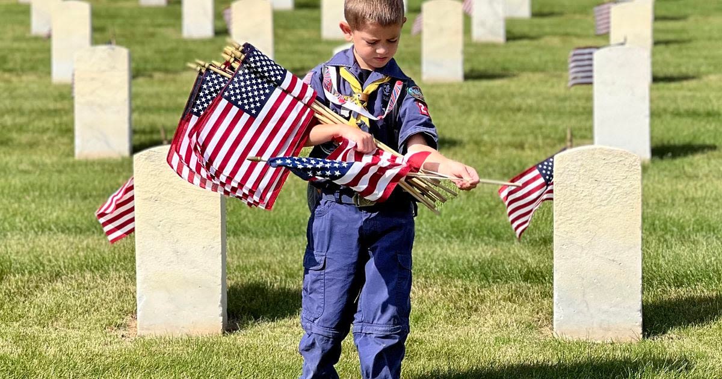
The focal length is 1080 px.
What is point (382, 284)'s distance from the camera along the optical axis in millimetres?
4055

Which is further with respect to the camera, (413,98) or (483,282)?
(483,282)

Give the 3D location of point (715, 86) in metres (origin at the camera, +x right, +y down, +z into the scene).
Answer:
(5.08, -1.47, 15.38)

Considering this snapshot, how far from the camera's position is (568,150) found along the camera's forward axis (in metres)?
5.41

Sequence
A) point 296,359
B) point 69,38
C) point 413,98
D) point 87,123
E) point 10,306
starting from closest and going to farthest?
point 413,98 → point 296,359 → point 10,306 → point 87,123 → point 69,38

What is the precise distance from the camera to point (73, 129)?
1266cm

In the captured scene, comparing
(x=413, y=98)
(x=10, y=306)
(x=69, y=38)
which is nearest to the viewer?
(x=413, y=98)

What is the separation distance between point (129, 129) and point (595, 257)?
677 cm

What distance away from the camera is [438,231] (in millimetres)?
7910

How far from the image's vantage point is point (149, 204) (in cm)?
549

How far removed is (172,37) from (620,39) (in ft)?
31.0

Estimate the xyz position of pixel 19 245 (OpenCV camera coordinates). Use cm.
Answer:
(-234, 39, 738)

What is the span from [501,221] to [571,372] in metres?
3.35

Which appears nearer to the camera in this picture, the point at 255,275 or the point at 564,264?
the point at 564,264

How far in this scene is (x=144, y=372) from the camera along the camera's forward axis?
4922 millimetres

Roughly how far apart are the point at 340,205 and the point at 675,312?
8.51 feet

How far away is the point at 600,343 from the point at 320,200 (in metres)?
1.98

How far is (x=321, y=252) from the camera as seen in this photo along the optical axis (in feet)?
13.5

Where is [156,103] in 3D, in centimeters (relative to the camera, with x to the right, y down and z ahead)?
(-276, -117, 1454)

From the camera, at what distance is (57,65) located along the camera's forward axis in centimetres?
1636

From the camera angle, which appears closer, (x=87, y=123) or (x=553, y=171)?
(x=553, y=171)

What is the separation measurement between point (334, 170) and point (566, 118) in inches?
389

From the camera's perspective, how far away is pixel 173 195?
216 inches
